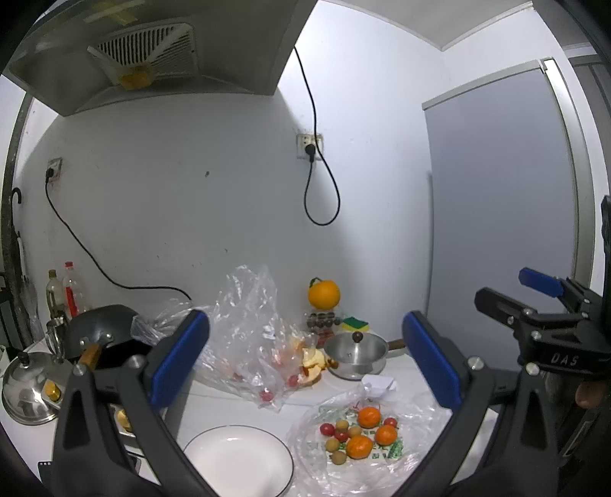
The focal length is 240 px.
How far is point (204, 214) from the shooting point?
663 millimetres

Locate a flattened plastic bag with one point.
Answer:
(412, 455)

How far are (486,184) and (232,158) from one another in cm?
74.3

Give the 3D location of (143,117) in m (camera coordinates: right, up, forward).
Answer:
(-0.539, 0.436, 0.560)

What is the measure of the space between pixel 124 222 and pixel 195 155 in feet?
1.038

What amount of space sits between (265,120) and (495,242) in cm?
77.8

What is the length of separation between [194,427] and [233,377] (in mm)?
150

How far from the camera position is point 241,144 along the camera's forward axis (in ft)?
2.213

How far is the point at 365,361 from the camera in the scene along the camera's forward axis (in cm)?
52.9

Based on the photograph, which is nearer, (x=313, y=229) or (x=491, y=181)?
(x=491, y=181)

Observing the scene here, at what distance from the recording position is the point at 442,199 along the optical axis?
62.5 centimetres

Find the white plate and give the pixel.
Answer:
(239, 459)

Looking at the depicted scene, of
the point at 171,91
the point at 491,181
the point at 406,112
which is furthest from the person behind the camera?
the point at 406,112

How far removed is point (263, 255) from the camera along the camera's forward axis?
727 millimetres

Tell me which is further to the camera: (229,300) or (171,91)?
(171,91)

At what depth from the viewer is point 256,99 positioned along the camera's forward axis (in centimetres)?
67.1

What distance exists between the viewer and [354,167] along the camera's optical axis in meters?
0.797

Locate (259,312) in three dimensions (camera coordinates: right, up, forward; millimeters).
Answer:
(-92, -134, 463)

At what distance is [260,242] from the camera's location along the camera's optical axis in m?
0.721
